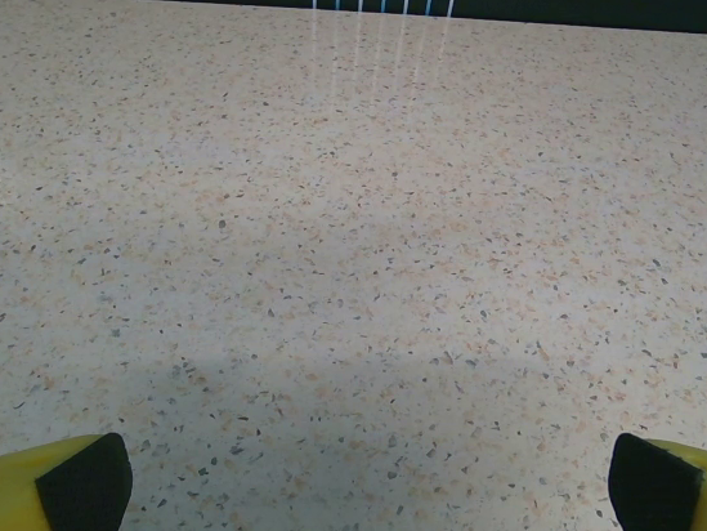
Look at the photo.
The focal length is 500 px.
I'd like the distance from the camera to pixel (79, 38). I'd say 34.7 cm.
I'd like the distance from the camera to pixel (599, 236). I'd say 25.2 cm.
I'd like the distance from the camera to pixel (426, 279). I'd say 22.5 cm.
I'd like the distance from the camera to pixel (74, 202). I'd say 24.2 cm.
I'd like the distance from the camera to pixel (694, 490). I'd say 7.2 cm.
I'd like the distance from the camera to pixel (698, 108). I'd say 34.6 cm.
